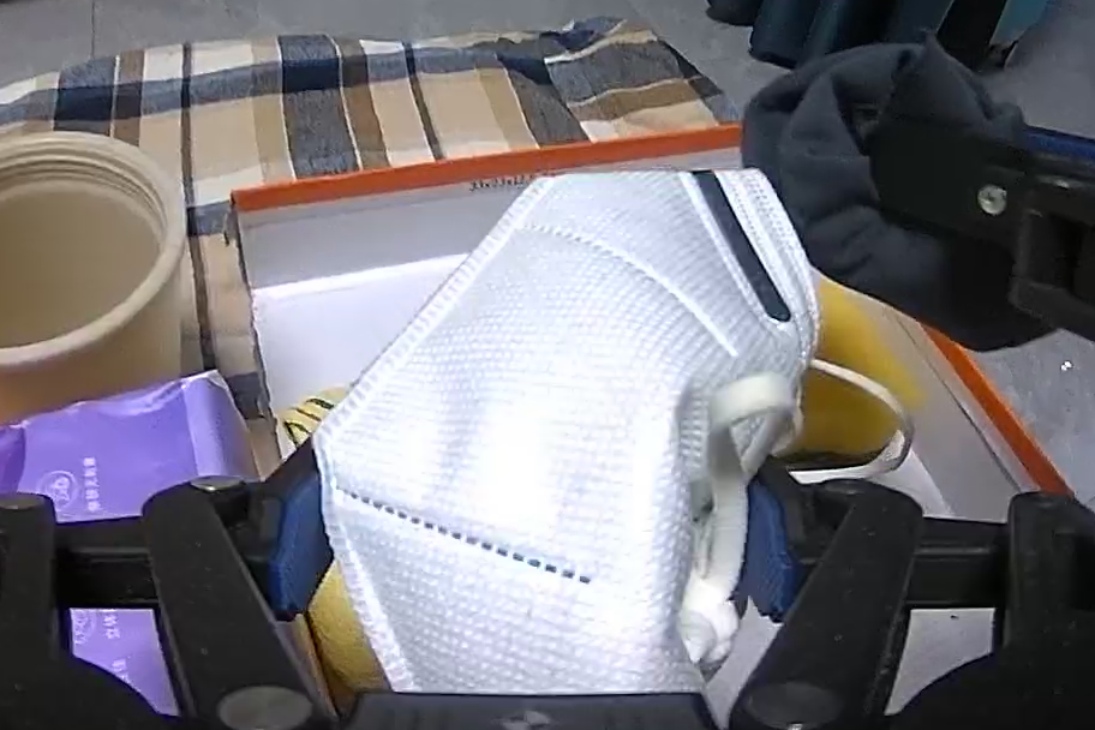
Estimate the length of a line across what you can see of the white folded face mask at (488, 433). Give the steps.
Physical size: about 7.1 cm
Opposite edges: (321, 433), (790, 433)
Apparent size = 790 - 321 = 469 px
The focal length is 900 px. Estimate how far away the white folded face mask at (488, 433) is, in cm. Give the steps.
Depth = focal length * physical size / apparent size = 900 * 7.1 / 469 = 13.6 cm
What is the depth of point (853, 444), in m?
0.306
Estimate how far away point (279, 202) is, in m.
0.325
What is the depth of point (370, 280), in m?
0.352
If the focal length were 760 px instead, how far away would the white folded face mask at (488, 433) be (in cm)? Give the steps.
Depth = focal length * physical size / apparent size = 760 * 7.1 / 469 = 11.5 cm
